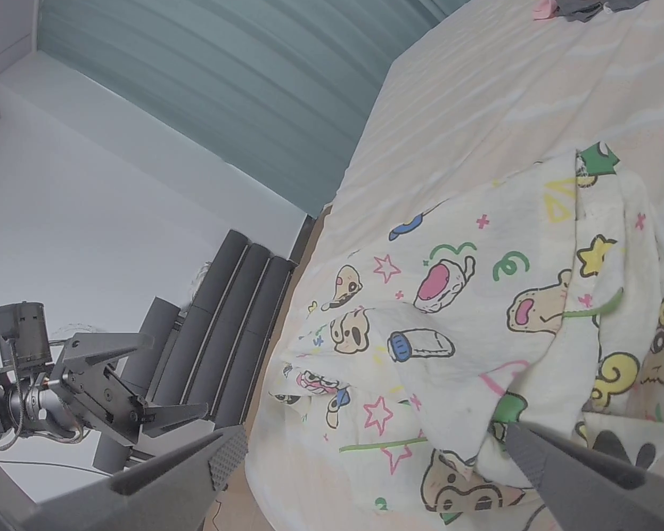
Operator: which is deeper the spot at pixel column 401, row 82 or the spot at pixel column 225, row 258
Robot: The spot at pixel column 225, row 258 lies farther out.
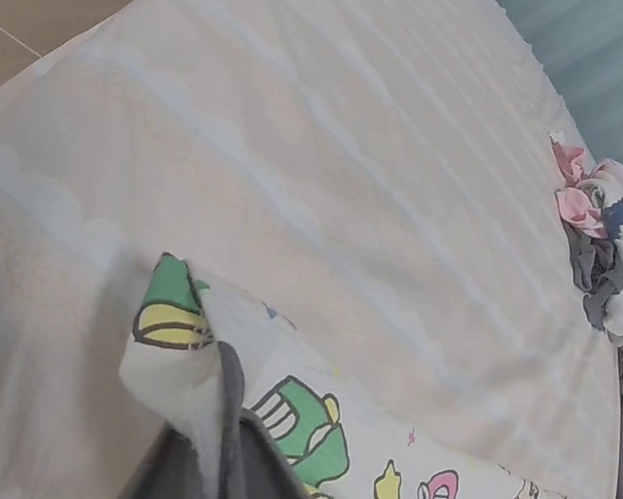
Operator: which is deeper the spot at pixel column 328, row 188 or the spot at pixel column 491, row 379
Robot: The spot at pixel column 491, row 379 lies farther out.
